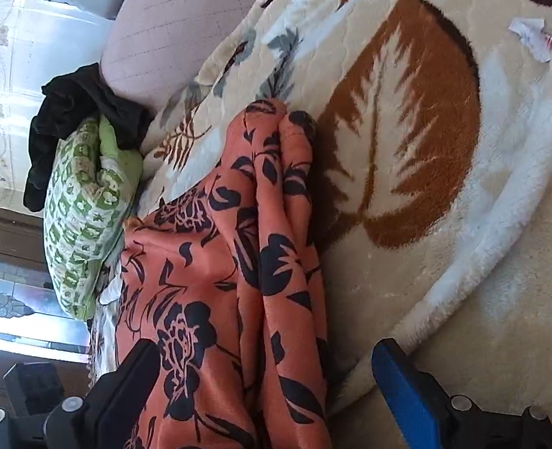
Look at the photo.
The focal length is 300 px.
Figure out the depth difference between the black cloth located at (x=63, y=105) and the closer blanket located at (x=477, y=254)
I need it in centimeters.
Approximately 36 centimetres.
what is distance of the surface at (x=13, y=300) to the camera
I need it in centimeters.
Approximately 84 centimetres.
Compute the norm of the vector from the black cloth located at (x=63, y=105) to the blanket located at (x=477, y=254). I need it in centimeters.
Approximately 64 centimetres.
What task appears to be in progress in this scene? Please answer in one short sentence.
The task appears to involve handling or folding a salmon-coloured cloth with a black floral pattern.
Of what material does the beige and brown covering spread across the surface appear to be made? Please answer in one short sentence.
It appears to be made of a soft, plush fleece fabric.
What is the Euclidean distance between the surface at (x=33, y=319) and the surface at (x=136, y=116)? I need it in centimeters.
Approximately 101 centimetres.
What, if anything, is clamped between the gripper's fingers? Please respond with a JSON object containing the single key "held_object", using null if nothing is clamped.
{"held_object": null}
